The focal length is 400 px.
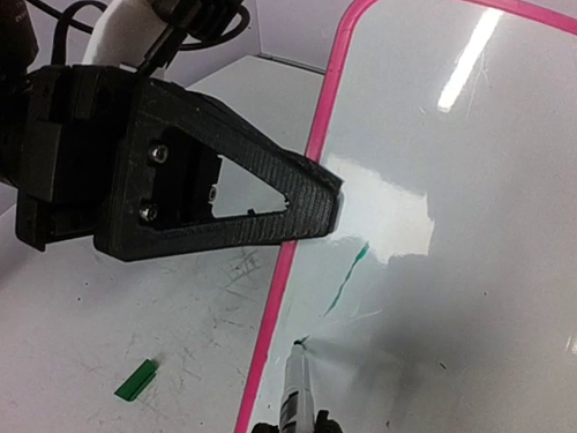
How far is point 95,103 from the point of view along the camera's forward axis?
4.45 inches

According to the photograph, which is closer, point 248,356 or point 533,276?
point 533,276

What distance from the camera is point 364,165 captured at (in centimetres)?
12.2

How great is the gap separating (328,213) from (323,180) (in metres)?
0.011

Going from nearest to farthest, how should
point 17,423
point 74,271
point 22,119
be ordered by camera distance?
point 22,119 → point 17,423 → point 74,271

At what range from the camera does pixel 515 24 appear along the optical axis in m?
0.091

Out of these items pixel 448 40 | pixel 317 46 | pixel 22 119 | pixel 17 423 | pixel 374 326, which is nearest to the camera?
pixel 448 40

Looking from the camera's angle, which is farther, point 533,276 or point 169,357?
point 169,357

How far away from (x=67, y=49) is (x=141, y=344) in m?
0.415

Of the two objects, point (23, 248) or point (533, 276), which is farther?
point (23, 248)

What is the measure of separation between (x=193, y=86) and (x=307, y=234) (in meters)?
0.609

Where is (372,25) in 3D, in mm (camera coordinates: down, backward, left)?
(-59, -113, -26)

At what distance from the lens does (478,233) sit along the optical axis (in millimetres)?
111

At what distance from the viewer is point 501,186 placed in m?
0.105

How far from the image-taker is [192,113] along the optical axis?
0.408ft

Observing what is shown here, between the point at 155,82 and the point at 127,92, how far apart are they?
10 millimetres

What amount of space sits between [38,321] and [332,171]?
0.365 m

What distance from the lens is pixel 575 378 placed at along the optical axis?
0.330ft

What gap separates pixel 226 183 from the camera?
0.461 m

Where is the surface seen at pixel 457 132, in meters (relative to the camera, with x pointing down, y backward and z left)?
(-0.025, -0.107, -0.049)

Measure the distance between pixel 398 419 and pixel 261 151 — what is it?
0.105 meters

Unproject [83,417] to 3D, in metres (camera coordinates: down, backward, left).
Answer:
(0.165, -0.274, 0.173)

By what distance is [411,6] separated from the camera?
10.5cm
